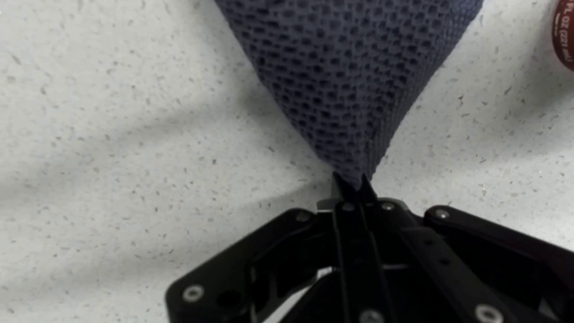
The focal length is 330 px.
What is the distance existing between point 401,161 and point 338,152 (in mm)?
46

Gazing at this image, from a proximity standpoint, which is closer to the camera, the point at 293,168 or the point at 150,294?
the point at 293,168

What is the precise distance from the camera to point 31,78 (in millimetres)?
145

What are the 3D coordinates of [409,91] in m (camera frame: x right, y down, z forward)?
(0.055, -0.031, 0.151)

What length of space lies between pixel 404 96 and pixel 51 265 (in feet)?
0.709

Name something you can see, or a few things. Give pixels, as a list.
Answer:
- cloth [350,67]

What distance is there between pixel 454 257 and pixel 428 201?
10.4cm

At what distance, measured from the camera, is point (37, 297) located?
0.201m

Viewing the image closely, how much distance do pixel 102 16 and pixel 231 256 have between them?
0.372 ft

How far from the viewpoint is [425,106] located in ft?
0.531

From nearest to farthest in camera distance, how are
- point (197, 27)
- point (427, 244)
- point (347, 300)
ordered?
point (347, 300) < point (427, 244) < point (197, 27)

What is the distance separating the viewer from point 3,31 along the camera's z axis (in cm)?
13.6

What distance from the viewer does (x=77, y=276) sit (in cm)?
19.6

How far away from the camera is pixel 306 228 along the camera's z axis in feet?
0.372

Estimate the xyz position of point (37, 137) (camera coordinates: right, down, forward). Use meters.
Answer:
(-0.121, -0.009, 0.157)

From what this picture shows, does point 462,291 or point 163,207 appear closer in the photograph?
point 462,291

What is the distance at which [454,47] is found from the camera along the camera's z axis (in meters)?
0.150

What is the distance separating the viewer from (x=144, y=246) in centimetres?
18.9
